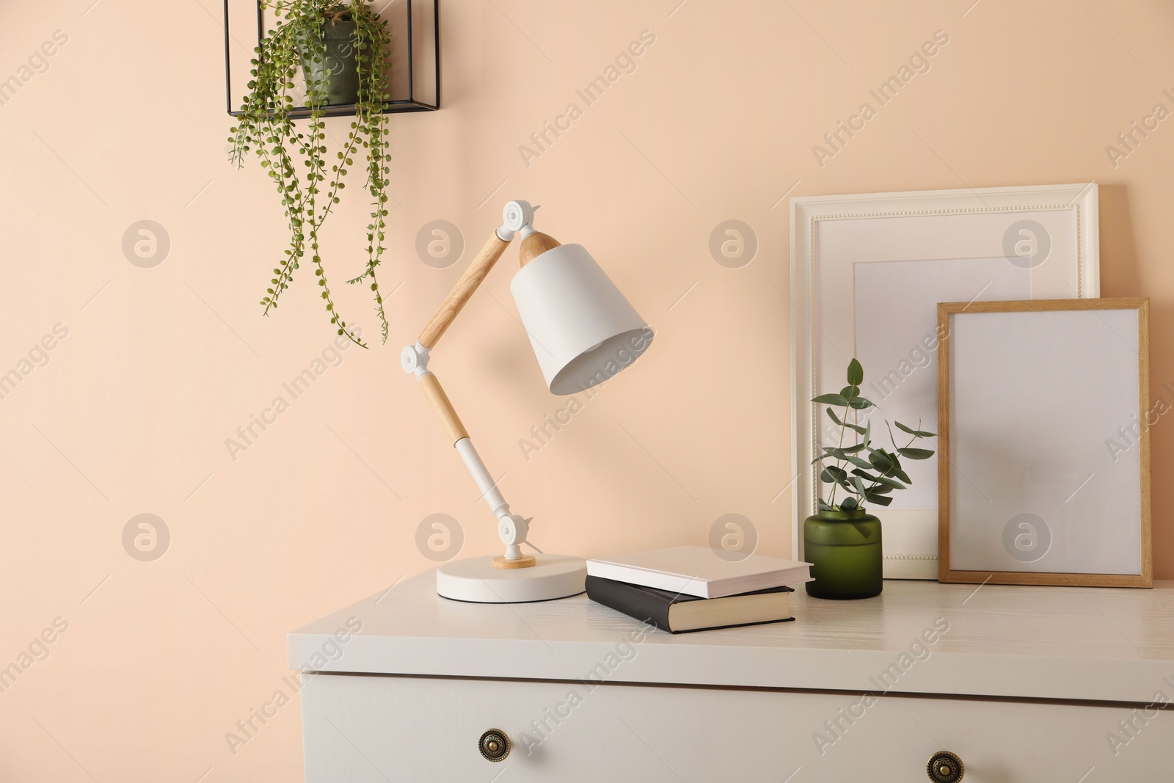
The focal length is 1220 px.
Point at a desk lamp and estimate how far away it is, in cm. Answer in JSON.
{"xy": [566, 363], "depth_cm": 121.9}
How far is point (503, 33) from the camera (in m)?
1.481
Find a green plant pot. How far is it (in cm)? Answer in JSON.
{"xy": [843, 554], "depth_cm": 126.9}
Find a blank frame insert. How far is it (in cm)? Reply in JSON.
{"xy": [1044, 442], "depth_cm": 133.5}
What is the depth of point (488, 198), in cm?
149.4
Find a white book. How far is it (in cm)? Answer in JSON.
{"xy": [700, 572], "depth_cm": 118.4}
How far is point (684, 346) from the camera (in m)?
1.454
